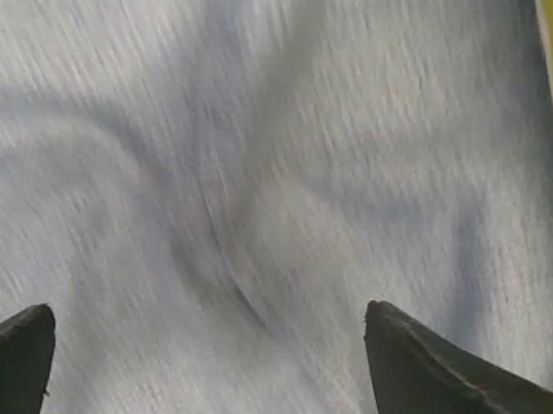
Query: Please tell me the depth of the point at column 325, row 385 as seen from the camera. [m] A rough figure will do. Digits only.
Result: 0.20
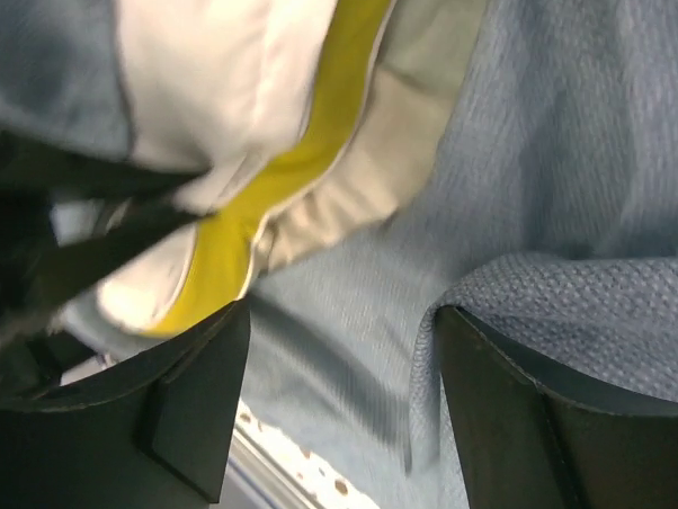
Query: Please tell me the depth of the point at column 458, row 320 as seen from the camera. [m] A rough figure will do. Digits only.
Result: 0.12
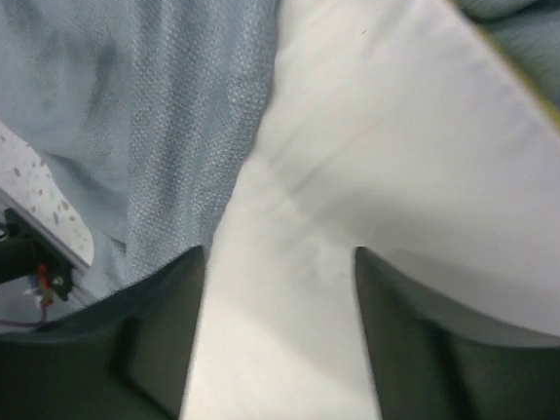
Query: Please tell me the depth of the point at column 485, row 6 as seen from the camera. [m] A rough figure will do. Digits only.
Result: 0.15
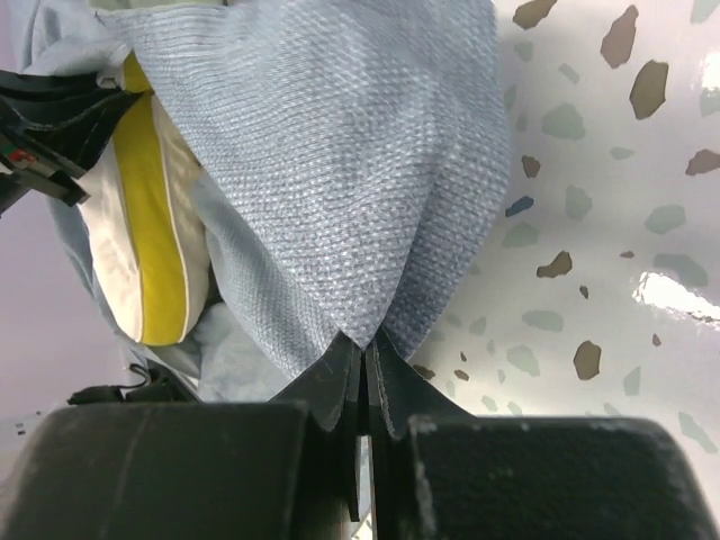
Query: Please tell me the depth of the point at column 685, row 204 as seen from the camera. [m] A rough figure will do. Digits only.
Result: 0.17
